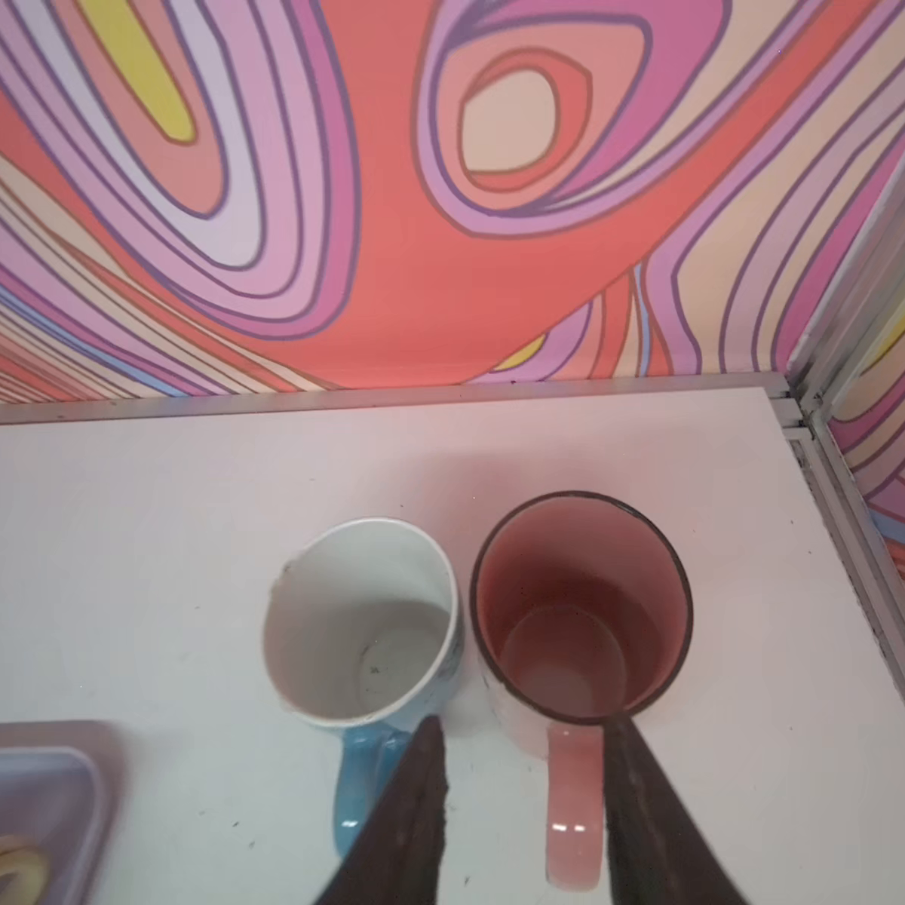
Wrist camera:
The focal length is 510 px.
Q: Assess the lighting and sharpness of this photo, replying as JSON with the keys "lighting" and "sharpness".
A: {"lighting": "soft and somewhat dim", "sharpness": "slightly soft, with the gripper fingers blurred"}
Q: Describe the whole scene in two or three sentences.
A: Two empty mugs, one with a blue handle and one with a pinkish-red handle, stand side by side on a white surface, with dark gripper fingers in front of them. Behind them is a panel with a swirling pattern in red, pink, purple and cream. Part of a grey tray or container with something yellow in it shows at the lower left.
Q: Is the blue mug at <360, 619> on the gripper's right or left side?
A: Relative to the gripper, the blue mug at <360, 619> is on the left.
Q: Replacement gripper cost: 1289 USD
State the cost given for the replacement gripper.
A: The replacement gripper costs 1289 USD.
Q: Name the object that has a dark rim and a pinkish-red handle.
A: A red mug
